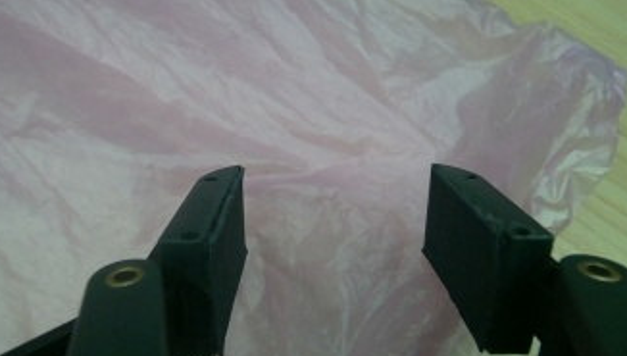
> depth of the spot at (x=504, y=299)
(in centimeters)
Depth: 7.0 centimeters.
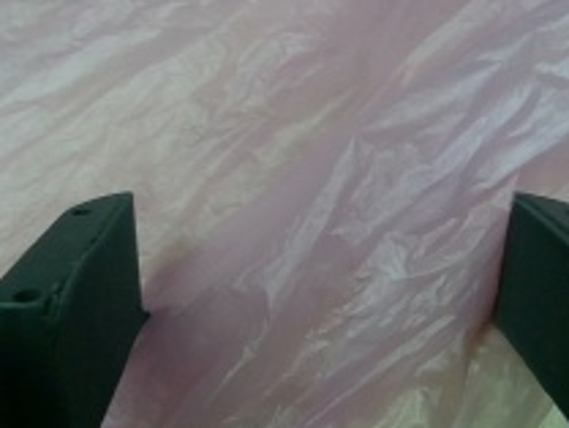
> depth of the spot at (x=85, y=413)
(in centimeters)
Depth: 7.4 centimeters.
